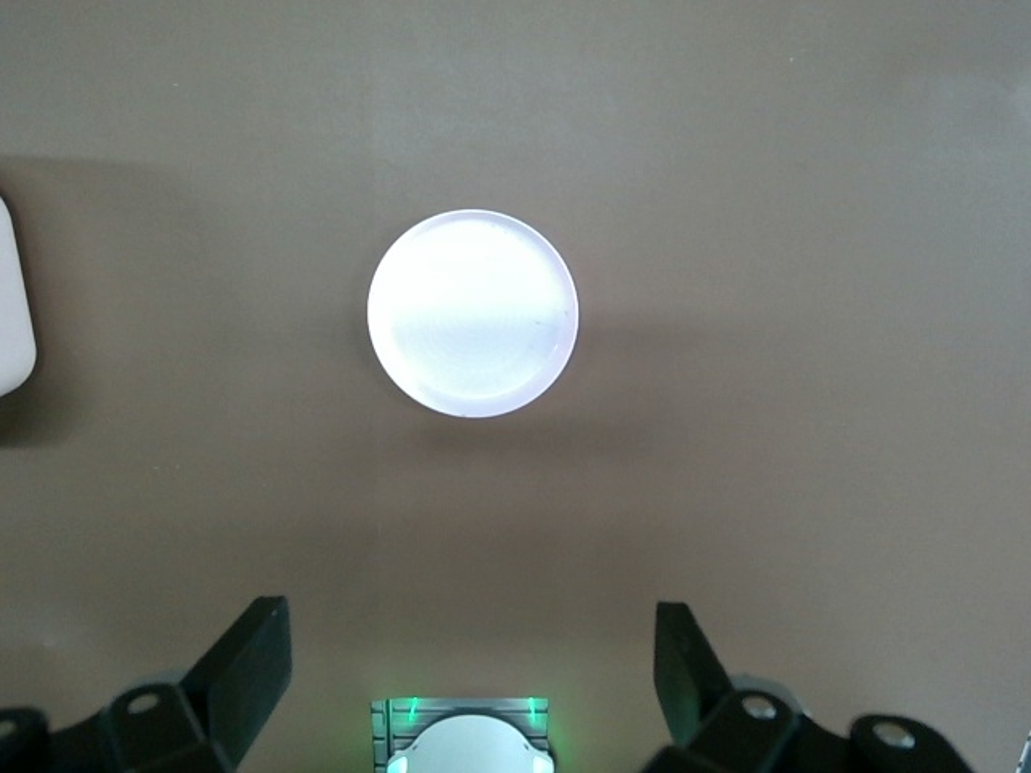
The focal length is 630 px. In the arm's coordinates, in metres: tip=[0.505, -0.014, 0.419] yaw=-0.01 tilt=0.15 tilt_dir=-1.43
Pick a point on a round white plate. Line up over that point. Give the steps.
Round white plate: at (474, 318)
Going straight down, the gripper lands at: (492, 335)
Gap right in the image ≈ -0.015 m
Gap up in the image ≈ 0.017 m
Image right, in the arm's axes = (cos(yaw), sin(yaw)) = (cos(-0.01), sin(-0.01)) = (1.000, -0.010)
Image up, in the arm's axes = (-sin(yaw), cos(yaw)) = (0.010, 1.000)
Move = gap right * image right + gap up * image up = -0.015 * (1.000, -0.010) + 0.017 * (0.010, 1.000) = (-0.015, 0.017) m
New position = tip + move = (0.505, -0.014) + (-0.015, 0.017) = (0.490, 0.003) m
Length of the move = sqrt((-0.015)^2 + 0.017^2) = 0.023 m
Lined up to begin with (within 0.02 m)? 0.023 >= 0.02, so no
